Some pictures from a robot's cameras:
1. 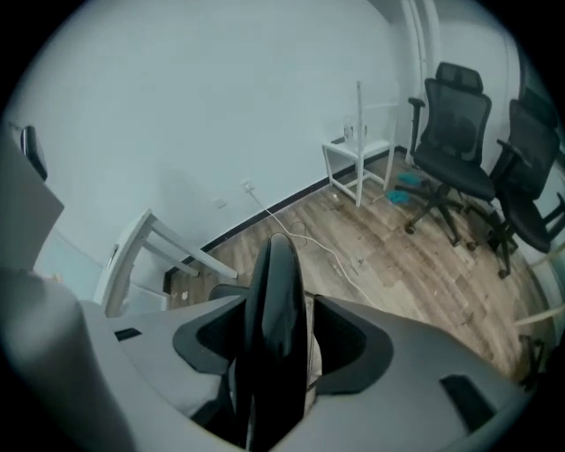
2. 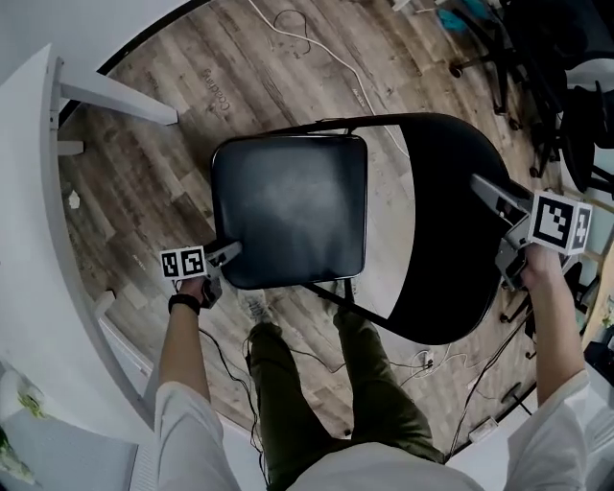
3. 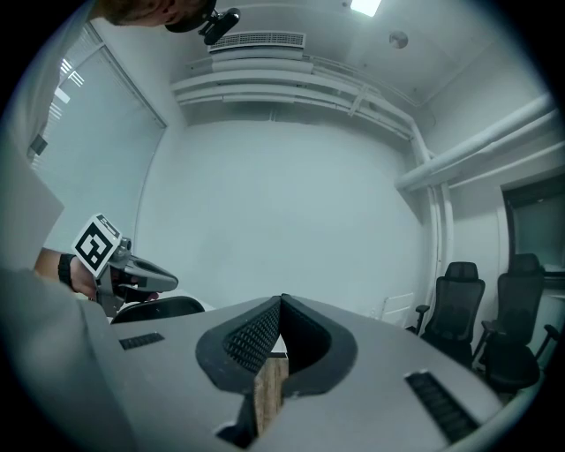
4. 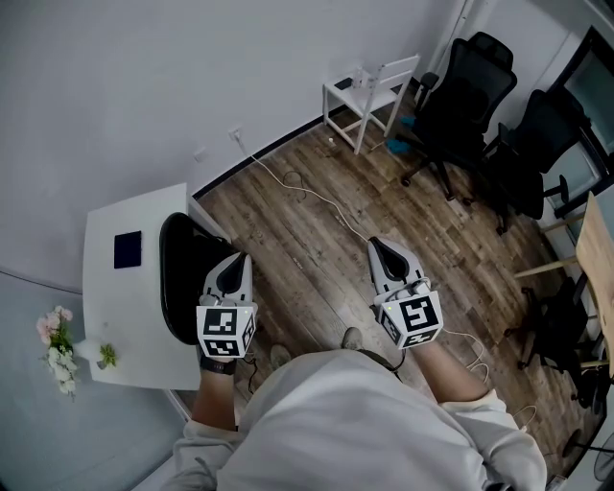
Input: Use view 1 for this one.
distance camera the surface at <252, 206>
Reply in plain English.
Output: Depth: 109.1 centimeters.
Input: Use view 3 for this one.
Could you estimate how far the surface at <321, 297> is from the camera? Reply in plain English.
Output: It's 117.3 centimeters away.
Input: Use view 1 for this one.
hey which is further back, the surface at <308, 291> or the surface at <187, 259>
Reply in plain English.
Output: The farther one is the surface at <187, 259>.
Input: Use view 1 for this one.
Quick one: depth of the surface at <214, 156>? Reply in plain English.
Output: Looks like 75.7 centimeters.
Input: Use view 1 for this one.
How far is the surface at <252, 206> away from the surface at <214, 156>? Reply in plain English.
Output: It comes to 48.1 centimeters.
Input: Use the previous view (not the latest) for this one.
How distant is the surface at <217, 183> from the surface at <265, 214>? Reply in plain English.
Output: It comes to 57.8 centimeters.
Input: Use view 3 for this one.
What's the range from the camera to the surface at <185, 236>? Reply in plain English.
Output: Roughly 112.5 centimeters from the viewpoint.
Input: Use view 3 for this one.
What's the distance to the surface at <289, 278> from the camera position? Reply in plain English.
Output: Around 116.8 centimeters.
